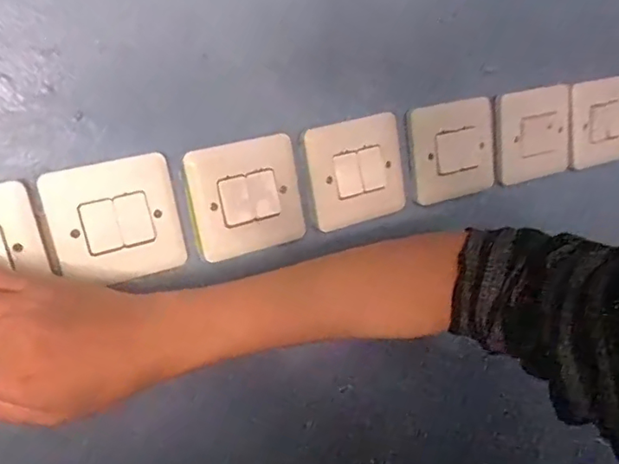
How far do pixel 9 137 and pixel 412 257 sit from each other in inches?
10.82

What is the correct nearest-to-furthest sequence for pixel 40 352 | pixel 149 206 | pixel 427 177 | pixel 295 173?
pixel 40 352, pixel 149 206, pixel 295 173, pixel 427 177

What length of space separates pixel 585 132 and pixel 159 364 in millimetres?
435

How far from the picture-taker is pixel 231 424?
438mm

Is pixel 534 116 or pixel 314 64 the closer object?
pixel 314 64

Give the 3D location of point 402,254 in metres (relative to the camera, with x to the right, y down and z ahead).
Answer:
(0.068, 0.017, 0.402)

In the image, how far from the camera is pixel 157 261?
14.72 inches

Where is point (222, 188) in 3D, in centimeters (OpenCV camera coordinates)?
(-6.0, -3.0, 38.5)

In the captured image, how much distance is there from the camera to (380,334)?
1.276ft

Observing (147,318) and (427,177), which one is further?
(427,177)

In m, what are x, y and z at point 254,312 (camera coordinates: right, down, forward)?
(-0.035, 0.051, 0.351)

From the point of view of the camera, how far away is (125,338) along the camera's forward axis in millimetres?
313

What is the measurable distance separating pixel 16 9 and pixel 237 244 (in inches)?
7.79

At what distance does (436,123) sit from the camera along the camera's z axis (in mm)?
449

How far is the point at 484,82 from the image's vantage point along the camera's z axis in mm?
482

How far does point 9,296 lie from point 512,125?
0.402 metres

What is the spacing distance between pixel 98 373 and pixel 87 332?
0.079ft

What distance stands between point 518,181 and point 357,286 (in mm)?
211

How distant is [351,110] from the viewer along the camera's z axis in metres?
0.483

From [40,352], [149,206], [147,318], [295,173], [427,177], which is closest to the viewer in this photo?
[40,352]

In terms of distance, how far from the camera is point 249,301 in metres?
0.356

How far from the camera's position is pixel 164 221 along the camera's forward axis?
373 mm
